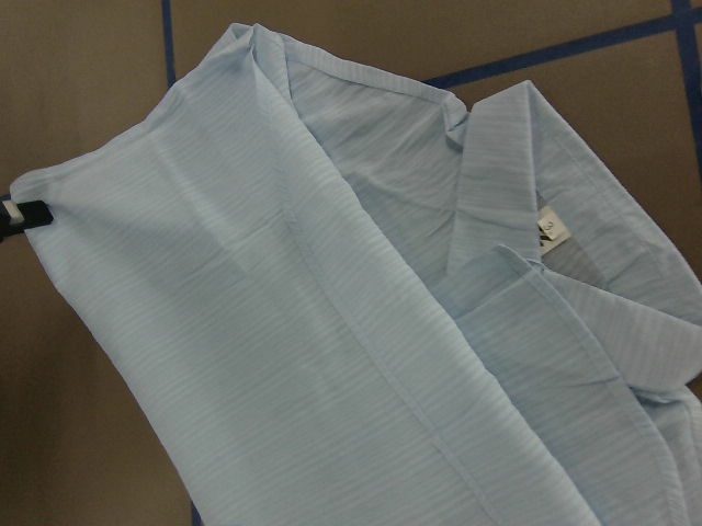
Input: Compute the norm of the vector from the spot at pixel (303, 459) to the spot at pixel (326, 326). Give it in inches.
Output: Roughly 3.7 inches.
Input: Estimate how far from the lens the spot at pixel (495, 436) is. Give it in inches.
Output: Roughly 12.2 inches.
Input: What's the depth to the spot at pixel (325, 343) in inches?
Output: Roughly 13.9 inches.
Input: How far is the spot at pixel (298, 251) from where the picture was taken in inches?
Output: Roughly 14.4 inches.
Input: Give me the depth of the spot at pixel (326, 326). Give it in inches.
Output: Roughly 14.0 inches.
